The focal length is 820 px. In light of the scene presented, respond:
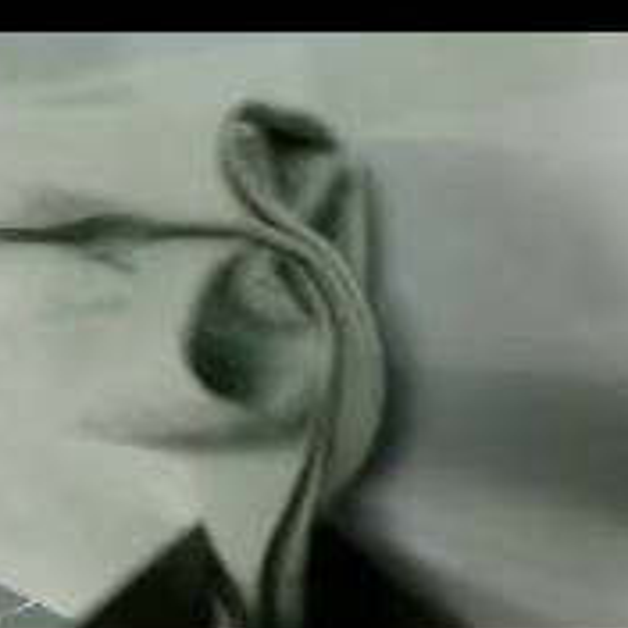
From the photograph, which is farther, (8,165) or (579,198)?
(8,165)

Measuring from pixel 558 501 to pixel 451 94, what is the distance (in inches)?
2.87

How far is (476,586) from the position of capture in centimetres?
16.5

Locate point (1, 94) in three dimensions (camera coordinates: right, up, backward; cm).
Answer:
(-6.9, 4.9, -18.1)

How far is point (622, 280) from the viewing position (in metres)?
0.124

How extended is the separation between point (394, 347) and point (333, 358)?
0.012 m

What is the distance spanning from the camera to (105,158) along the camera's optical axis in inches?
6.20

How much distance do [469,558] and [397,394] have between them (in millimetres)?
38

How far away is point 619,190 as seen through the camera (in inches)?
4.68

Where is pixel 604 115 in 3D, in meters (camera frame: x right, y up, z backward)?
(0.039, 0.026, -0.116)

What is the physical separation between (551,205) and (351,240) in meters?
0.033

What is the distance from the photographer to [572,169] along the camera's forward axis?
4.77 inches

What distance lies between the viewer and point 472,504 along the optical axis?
0.156 meters

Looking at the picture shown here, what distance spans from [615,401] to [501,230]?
3.3 centimetres

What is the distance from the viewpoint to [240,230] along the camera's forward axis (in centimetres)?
14.4

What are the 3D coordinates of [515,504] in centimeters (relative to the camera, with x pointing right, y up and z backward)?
(3.7, -3.5, -15.1)

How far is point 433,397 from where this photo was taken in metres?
0.150

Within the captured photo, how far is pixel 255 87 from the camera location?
142 mm
